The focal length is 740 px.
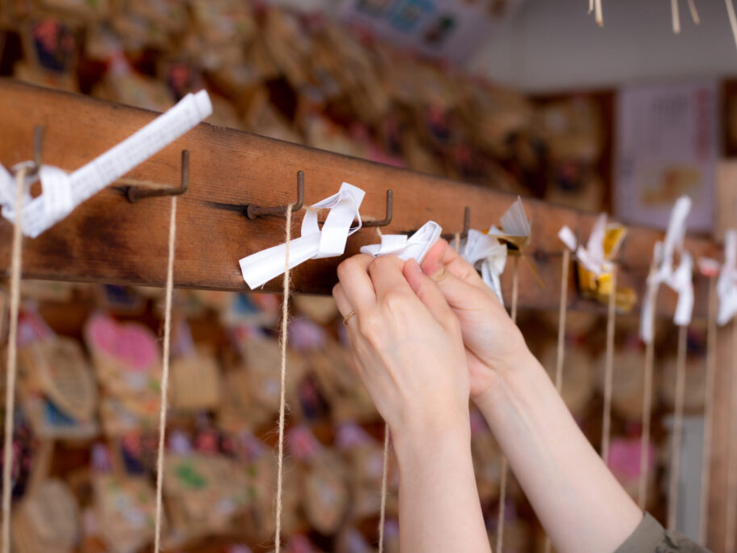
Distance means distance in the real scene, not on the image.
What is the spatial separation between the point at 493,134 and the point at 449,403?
2146 millimetres

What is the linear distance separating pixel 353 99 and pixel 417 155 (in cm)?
33

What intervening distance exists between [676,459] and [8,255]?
91cm

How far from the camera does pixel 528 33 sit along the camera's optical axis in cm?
286

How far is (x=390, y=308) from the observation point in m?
0.52

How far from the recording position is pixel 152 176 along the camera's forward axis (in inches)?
19.4

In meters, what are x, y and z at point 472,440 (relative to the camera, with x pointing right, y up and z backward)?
(0.33, -0.52, -2.38)

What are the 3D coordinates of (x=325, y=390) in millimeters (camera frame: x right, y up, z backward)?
(-116, -309, -2013)

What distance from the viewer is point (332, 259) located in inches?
24.8

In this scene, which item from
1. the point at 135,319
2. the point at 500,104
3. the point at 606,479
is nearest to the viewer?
the point at 606,479

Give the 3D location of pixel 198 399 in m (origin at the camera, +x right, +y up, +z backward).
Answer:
(-0.38, -0.27, -1.66)

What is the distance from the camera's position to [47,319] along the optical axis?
1465mm

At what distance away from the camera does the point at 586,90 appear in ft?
9.06

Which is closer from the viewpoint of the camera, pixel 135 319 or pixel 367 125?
pixel 135 319

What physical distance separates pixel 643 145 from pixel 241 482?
1.83 metres

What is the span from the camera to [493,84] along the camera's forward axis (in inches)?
107

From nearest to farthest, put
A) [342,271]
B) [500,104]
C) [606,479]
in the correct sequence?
[342,271] → [606,479] → [500,104]

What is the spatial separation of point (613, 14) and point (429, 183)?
7.71 ft

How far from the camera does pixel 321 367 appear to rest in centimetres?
198

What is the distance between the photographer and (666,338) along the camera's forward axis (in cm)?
271

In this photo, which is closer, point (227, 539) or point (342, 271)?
point (342, 271)

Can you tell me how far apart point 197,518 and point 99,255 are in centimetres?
129
